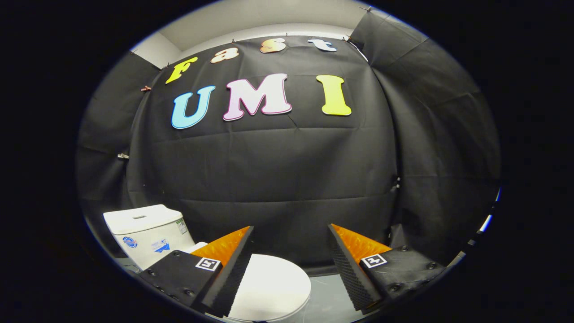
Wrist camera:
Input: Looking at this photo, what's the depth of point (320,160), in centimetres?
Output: approx. 67.9 centimetres
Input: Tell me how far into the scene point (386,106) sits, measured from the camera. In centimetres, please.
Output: approx. 69.1 centimetres
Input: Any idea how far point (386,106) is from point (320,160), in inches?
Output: approx. 23.7 inches
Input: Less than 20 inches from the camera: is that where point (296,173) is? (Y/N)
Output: N
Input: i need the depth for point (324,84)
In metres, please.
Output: approx. 0.692 metres
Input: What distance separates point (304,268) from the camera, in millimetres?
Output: approx. 656 millimetres
